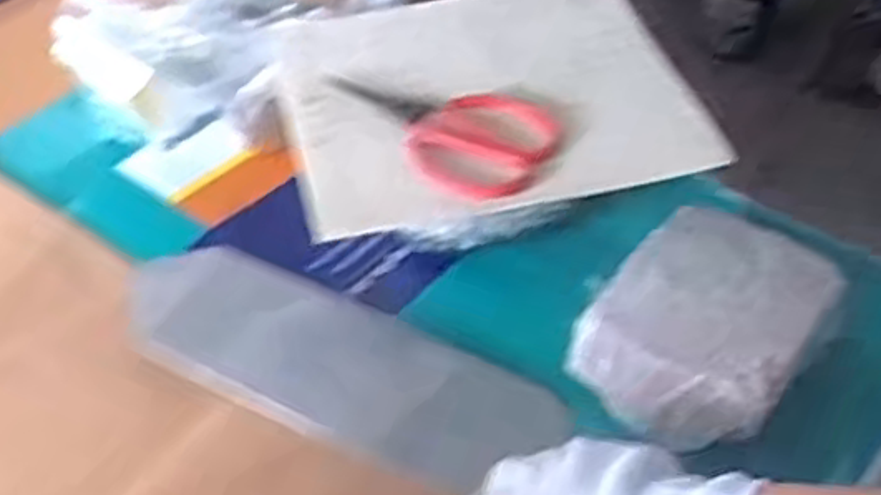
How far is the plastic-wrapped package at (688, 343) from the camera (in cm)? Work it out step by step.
Edges: (781, 232), (631, 432)
Physical span ≈ 15.6 cm
Span in pixels = √((781 - 631)² + (432 - 232)²) = 250 px
Focal length ≈ 1030 px
Distance = focal length · physical span / span in pixels = 1030 · 15.6 / 250 = 64.3 cm
